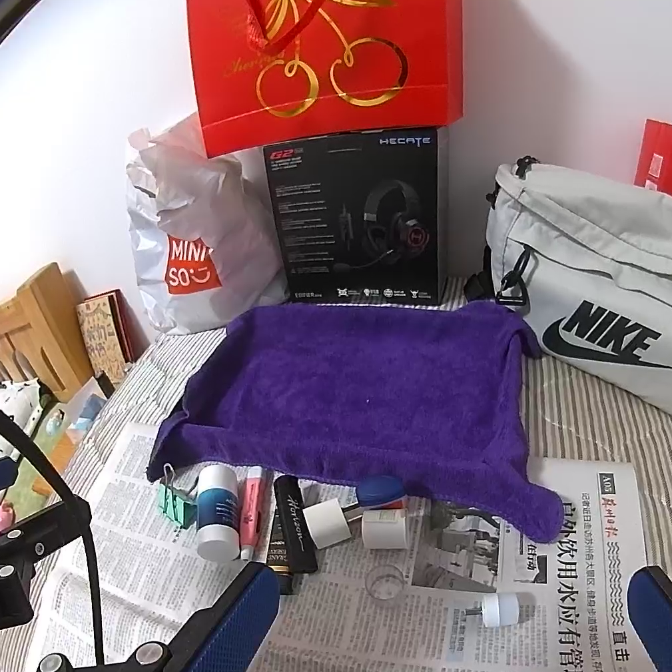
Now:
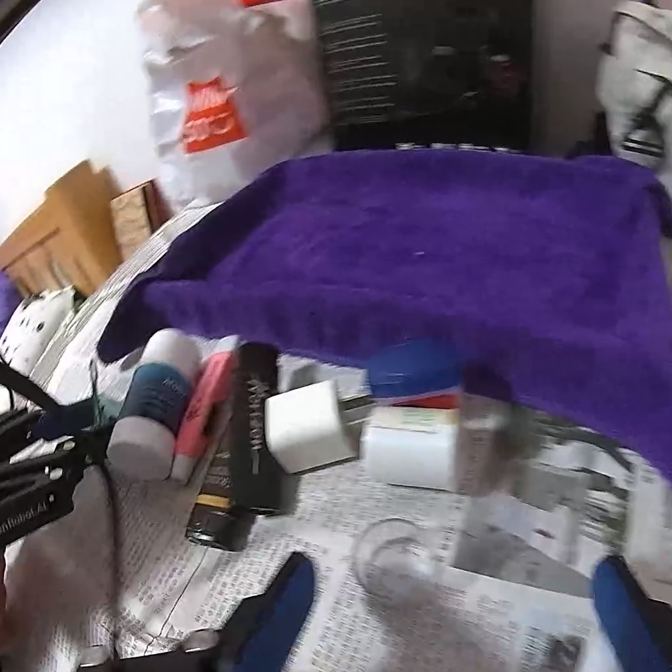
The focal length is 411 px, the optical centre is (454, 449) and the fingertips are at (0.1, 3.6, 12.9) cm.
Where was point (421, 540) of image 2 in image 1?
[395, 574]
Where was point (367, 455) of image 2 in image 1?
[363, 537]
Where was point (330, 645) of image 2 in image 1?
[358, 631]
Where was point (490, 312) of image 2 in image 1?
[417, 448]
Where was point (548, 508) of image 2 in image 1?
[456, 552]
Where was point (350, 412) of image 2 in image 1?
[348, 513]
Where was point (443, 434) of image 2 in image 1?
[400, 522]
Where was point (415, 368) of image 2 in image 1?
[381, 492]
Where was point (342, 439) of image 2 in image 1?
[348, 529]
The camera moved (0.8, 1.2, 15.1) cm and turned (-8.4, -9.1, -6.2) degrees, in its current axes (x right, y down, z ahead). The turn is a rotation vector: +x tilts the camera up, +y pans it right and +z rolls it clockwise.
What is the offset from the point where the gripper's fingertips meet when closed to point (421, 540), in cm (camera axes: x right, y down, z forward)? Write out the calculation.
Same point in image 1: (395, 574)
Lens distortion: too large to triangulate
Depth ≈ 14.3 cm
Right of the camera = (x - centre x) × depth / focal length = (421 - 454) × 14.3 / 411 = -1.1 cm
Down from the camera = (y - centre y) × depth / focal length = (540 - 449) × 14.3 / 411 = 3.2 cm
From the fingertips = (right, down, depth) - fingertips = (-1.1, 3.2, 14.3) - (0.1, 3.6, 12.9) = (-1.2, -0.4, 1.4) cm
Between the fingers? maybe
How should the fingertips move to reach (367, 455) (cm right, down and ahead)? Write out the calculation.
Same point in image 1: (363, 537)
Lens distortion: small
With the camera's turn undone = (363, 537) rotated by (8.4, 9.1, 6.2) degrees = (425, 468)
Shift in x = 425 - 367 = 58 px
Pixels from centre = 425 - 454 = -29 px
Depth = (focal length × move right - pixels from centre × move ahead) / shift = (411 × 0.8 - (-29) × 15.1) / 58 = (328.8 - (-437.9)) / 58 = 766.7 / 58 = 13.2 cm
Right of the camera = (x - centre x) × depth / focal length = (367 - 454) × 13.2 / 411 = -2.8 cm
Down from the camera = (y - centre y) × depth / focal length = (455 - 449) × 13.2 / 411 = 0.2 cm
From the fingertips = (right, down, depth) - fingertips = (-2.8, 0.2, 13.2) - (0.1, 3.6, 12.9) = (-2.9, -3.4, 0.3) cm
Between the fingers? no
